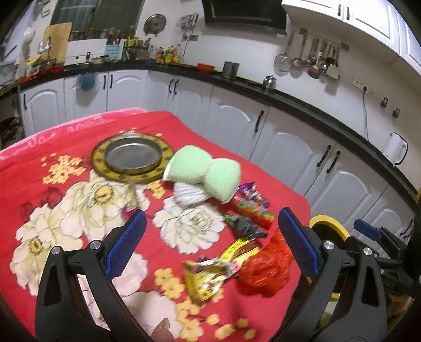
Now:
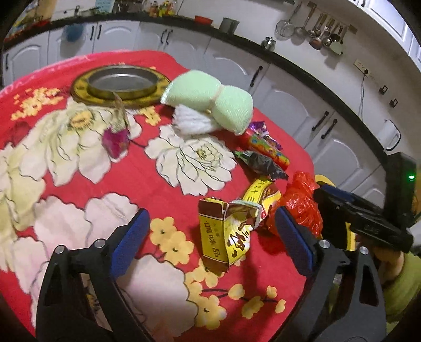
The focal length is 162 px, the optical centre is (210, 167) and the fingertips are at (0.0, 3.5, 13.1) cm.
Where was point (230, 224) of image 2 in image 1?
[203, 276]
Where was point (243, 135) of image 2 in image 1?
[231, 201]
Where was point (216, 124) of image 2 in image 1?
[209, 194]
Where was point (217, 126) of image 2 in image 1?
[209, 195]
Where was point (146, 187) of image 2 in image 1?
[153, 248]
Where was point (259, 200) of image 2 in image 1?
[231, 259]
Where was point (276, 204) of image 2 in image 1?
[249, 259]
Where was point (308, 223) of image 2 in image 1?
[271, 274]
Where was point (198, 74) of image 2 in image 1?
[192, 150]
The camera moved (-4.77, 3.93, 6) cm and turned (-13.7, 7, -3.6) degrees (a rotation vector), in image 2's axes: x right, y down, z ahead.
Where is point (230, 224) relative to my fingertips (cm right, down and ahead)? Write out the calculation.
Same point in image 1: (203, 276)
Lens distortion: large, but it mostly cancels out here
With the camera's turn undone = (203, 276) rotated by (13.7, -7, 3.6) degrees = (180, 227)
Parallax in x = 180 - 230 = -50 px
Pixels from centre = 180 - 210 = -30 px
Depth = (focal length × move right - pixels from centre × move ahead) / parallax = (162 × (-4.77) - (-30) × 6) / (-50) = (-772.74 - (-180)) / (-50) = -592.74 / (-50) = 11.9 cm
Right of the camera ≈ 1.6 cm
Down from the camera ≈ 4.4 cm
Offset = (right, down, depth) - fingertips = (1.6, 4.4, 11.9) - (0.0, 3.5, 13.1) = (1.6, 0.9, -1.2) cm
If I closed now, would that point be between the fingertips? yes
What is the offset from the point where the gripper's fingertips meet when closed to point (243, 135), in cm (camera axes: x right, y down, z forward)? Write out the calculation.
Same point in image 1: (231, 201)
Lens distortion: small
With the camera's turn undone = (231, 201) rotated by (13.7, -7, 3.6) degrees = (210, 162)
Parallax in x = 210 - 243 = -33 px
Pixels from centre = 210 - 210 = 0 px
Depth = (focal length × move right - pixels from centre × move ahead) / parallax = (162 × (-4.77) - 0 × 6) / (-33) = (-772.74 - 0) / (-33) = -772.74 / (-33) = 23.4 cm
Right of the camera ≈ 4.9 cm
Down from the camera ≈ -4.8 cm
Offset = (right, down, depth) - fingertips = (4.9, -4.8, 23.4) - (0.0, 3.5, 13.1) = (4.9, -8.3, 10.3) cm
If I closed now, would that point be between the fingertips? no
